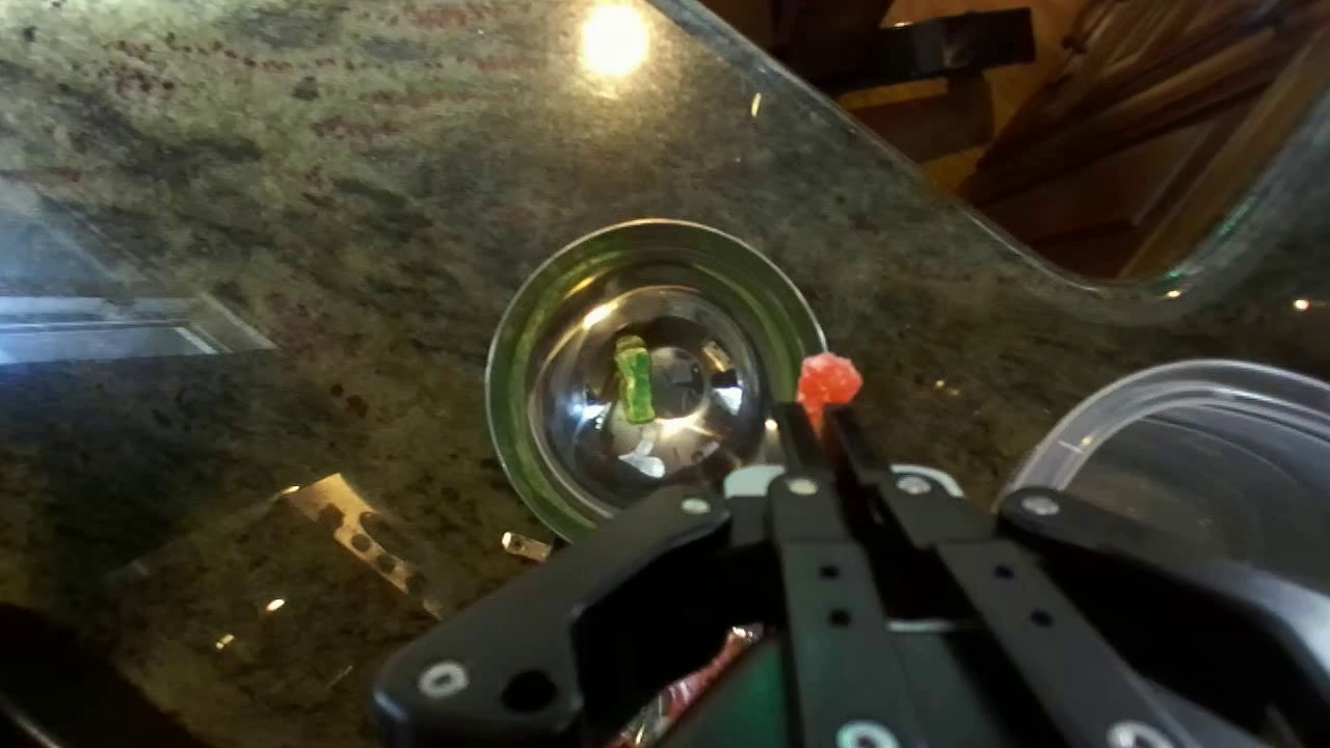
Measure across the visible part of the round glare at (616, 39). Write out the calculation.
Actual size ≈ 2.8 cm
Edge pixels: (582, 39), (648, 39)
Size in the image = 648 - 582 = 66 px
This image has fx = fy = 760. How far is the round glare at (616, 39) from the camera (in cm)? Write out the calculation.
Distance from the camera = focal length × actual size / size in the image = 760 × 2.8 / 66 = 32.2 cm
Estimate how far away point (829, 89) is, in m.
1.123
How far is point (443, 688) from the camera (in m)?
0.084
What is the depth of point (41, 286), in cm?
34.1
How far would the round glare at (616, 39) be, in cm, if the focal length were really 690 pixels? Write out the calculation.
Distance from the camera = focal length × actual size / size in the image = 690 × 2.8 / 66 = 29.3 cm
